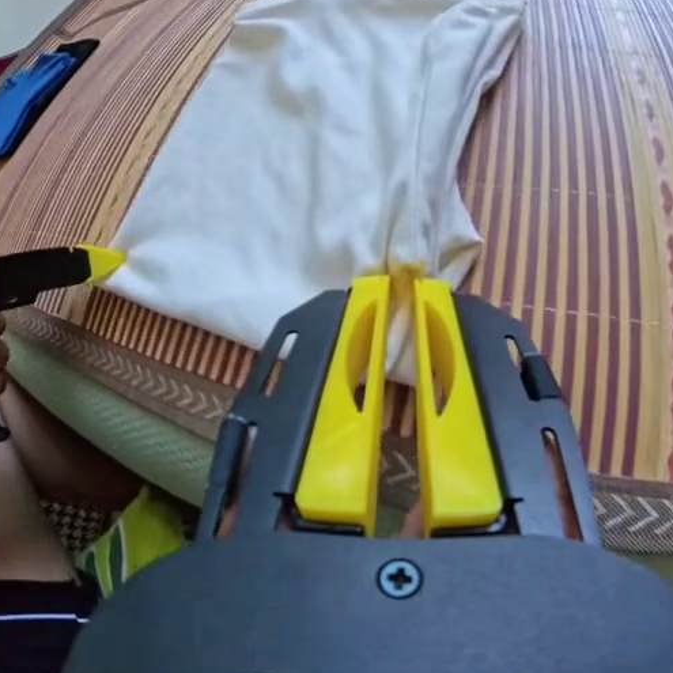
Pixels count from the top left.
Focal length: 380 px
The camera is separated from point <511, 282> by 26.6 cm.
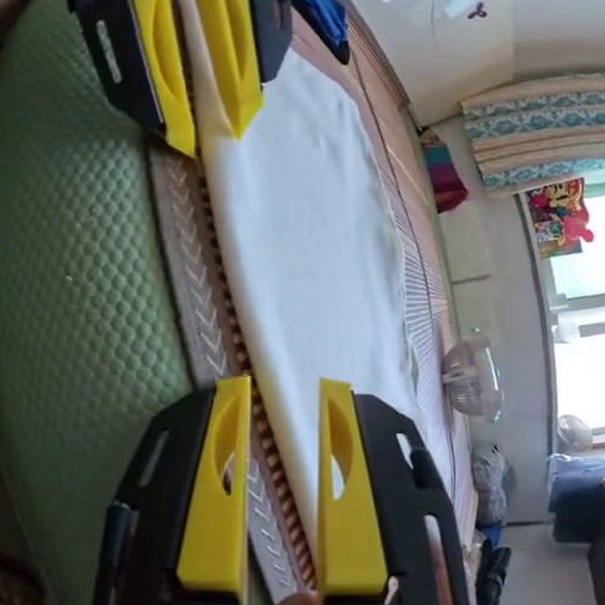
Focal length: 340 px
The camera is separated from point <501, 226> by 240.2 cm.
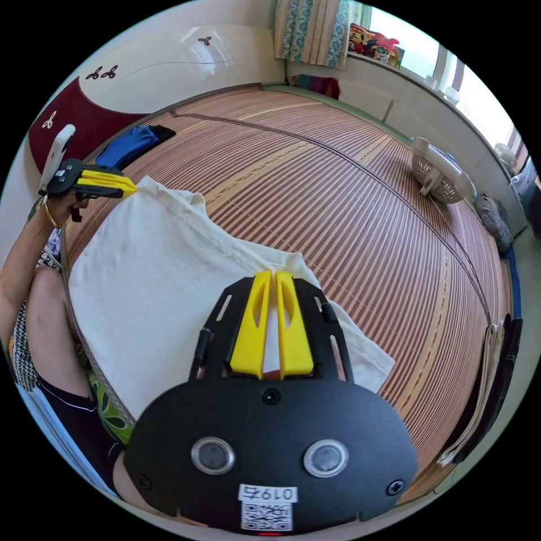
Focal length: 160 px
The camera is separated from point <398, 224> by 35.9 cm.
